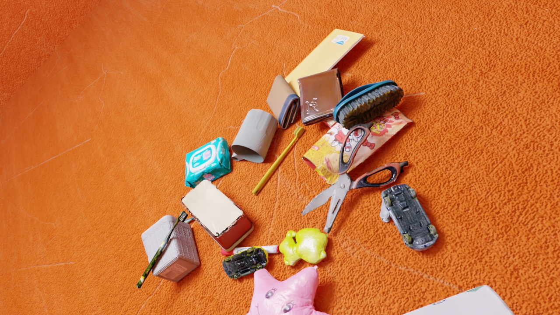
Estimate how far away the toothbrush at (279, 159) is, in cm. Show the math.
Edges: (302, 127), (255, 194)
Real size parallel to the image plane: about 18.9 cm
Size in the image = sqrt((302 - 255)^2 + (194 - 127)^2) = 82 px
Focal length: about 400 px
Distance from the camera = focal length * real size / size in the image = 400 * 18.9 / 82 = 92.2 cm
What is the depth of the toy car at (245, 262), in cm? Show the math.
Edges: (224, 270), (267, 253)
Real size parallel to the image plane: about 9.5 cm
Size in the image = sqrt((267 - 224)^2 + (270 - 253)^2) = 46 px
Distance from the camera = focal length * real size / size in the image = 400 * 9.5 / 46 = 82.6 cm
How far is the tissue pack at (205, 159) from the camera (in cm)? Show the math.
Edges: (185, 175), (229, 152)
Real size parallel to the image plane: about 12.8 cm
Size in the image = sqrt((229 - 185)^2 + (175 - 152)^2) = 50 px
Distance from the camera = focal length * real size / size in the image = 400 * 12.8 / 50 = 102.4 cm
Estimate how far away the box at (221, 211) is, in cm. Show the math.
Edges: (194, 188), (242, 240)
Real size parallel to the image plane: about 15.8 cm
Size in the image = sqrt((242 - 194)^2 + (240 - 188)^2) = 71 px
Distance from the camera = focal length * real size / size in the image = 400 * 15.8 / 71 = 89.0 cm
